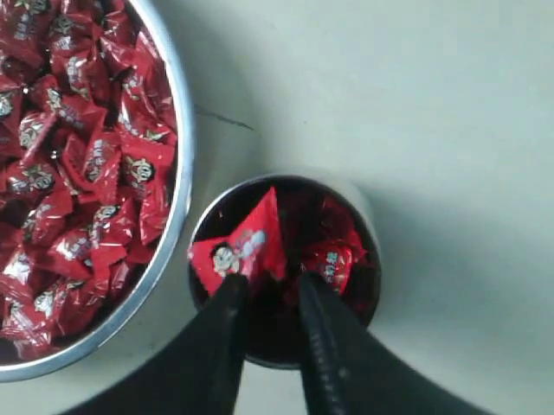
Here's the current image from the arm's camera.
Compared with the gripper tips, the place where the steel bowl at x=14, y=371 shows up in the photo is lower.
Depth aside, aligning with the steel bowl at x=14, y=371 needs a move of 12.7 centimeters left and 8.5 centimeters down.
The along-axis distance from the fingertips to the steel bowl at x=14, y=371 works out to 6.6 centimeters.
